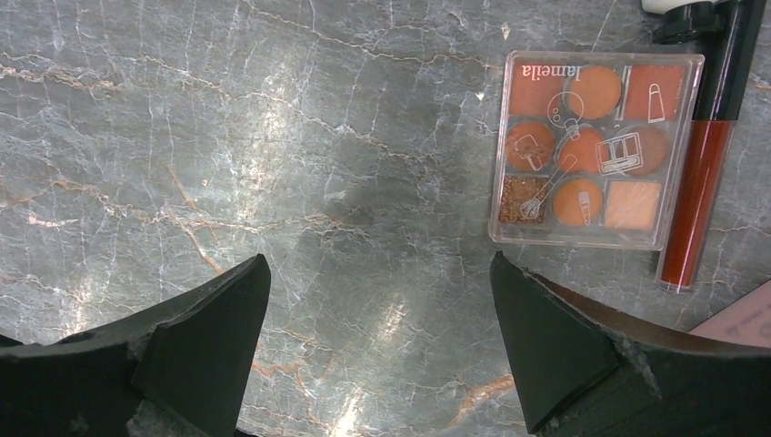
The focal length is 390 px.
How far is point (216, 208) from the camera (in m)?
0.172
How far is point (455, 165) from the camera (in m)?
0.158
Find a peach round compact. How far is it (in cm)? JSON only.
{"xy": [598, 106], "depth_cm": 13.8}
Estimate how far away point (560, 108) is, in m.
0.140
